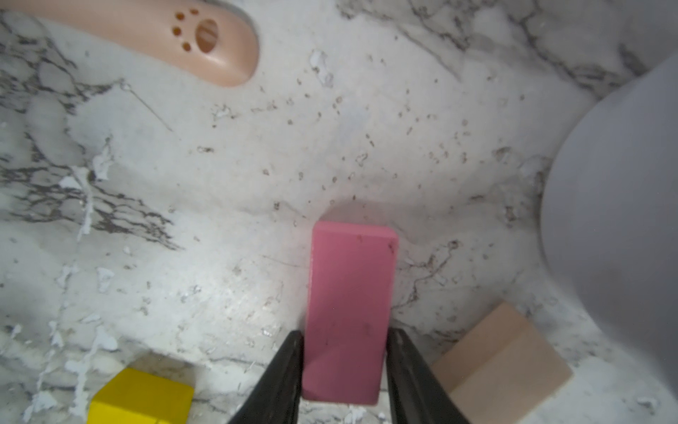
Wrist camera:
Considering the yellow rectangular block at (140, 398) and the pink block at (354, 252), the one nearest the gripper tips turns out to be the pink block.
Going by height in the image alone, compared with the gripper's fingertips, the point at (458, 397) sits lower.
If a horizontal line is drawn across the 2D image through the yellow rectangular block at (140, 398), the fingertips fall above it.
